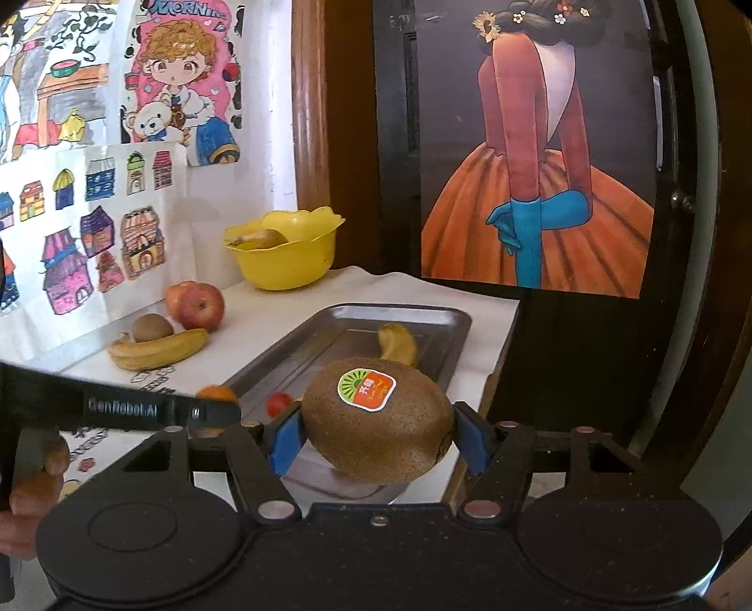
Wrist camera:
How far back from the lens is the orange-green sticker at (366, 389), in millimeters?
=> 120 mm
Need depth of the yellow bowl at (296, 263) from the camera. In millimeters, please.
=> 547 mm
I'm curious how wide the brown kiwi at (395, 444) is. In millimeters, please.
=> 55 mm
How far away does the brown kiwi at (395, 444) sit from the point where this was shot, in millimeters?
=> 112 mm
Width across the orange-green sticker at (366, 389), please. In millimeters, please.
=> 19 mm
